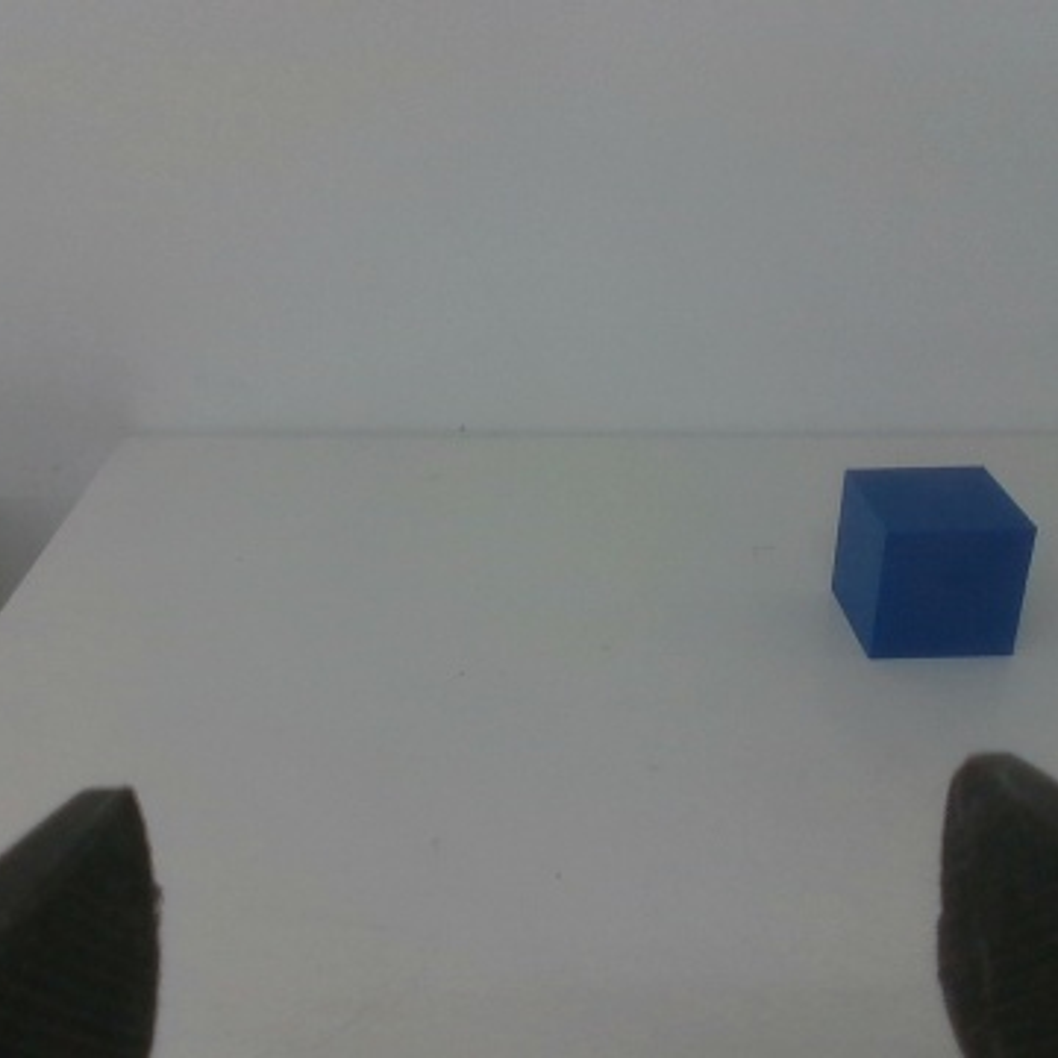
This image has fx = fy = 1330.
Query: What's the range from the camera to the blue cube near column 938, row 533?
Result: 44 cm from the camera.
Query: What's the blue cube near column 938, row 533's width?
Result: Close to 7 cm.
